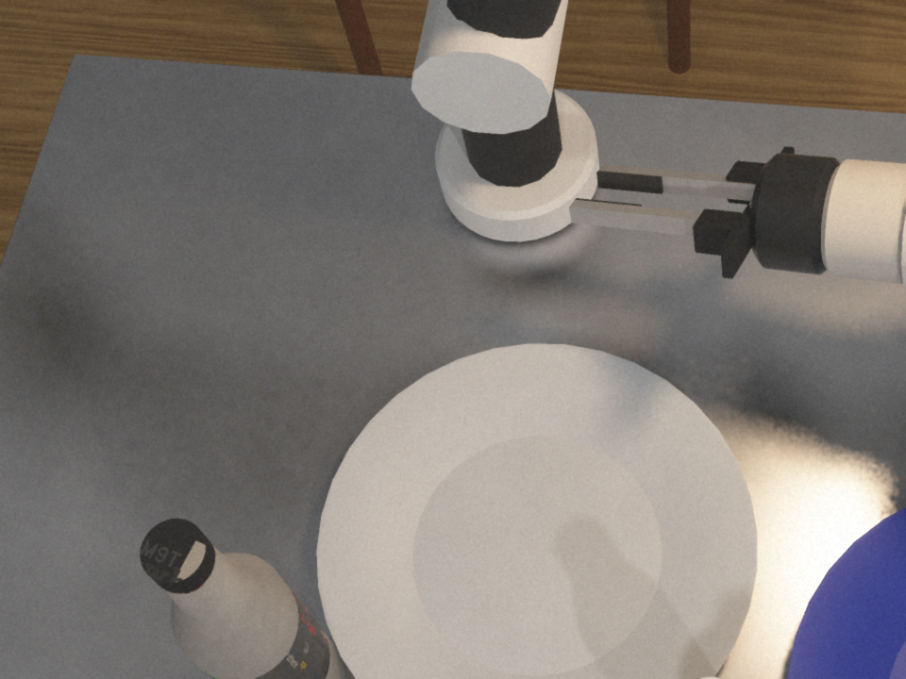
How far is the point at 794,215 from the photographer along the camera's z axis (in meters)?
0.786

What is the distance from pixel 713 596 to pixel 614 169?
0.246m

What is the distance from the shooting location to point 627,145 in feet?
3.340

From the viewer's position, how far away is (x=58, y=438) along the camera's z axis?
3.220 feet

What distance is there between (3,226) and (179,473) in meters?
1.155

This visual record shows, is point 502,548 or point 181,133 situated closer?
point 502,548

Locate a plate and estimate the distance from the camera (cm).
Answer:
(538,526), 90.6 cm

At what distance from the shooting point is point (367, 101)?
41.86 inches

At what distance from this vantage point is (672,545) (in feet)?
2.912

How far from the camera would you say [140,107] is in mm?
1089

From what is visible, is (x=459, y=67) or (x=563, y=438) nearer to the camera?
(x=459, y=67)

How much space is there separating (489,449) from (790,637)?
20.6 centimetres

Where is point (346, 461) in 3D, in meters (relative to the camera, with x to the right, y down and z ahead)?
(-0.063, 0.073, 0.922)

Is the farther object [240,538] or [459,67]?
[240,538]

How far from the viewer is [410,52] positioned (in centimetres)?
204.3

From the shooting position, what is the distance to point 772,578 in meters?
0.877

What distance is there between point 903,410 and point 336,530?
340 millimetres

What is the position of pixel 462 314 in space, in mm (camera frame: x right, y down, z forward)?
(6, -16, 980)
